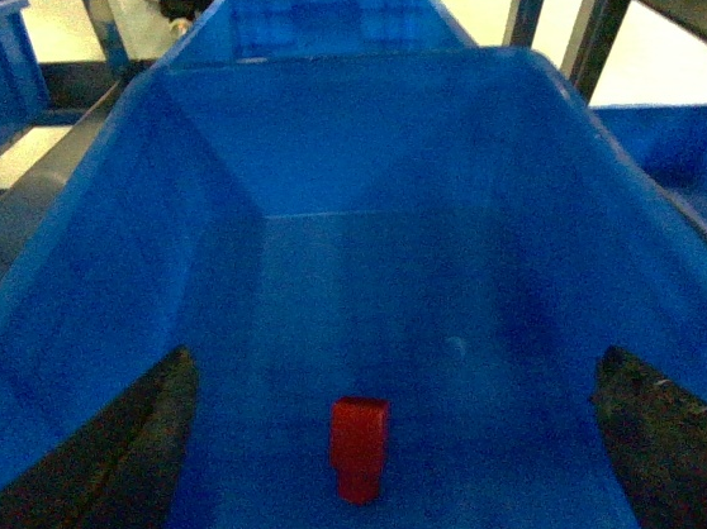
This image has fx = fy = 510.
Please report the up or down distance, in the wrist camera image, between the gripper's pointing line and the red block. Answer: Down by 17cm.
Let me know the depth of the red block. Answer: Approx. 28cm.
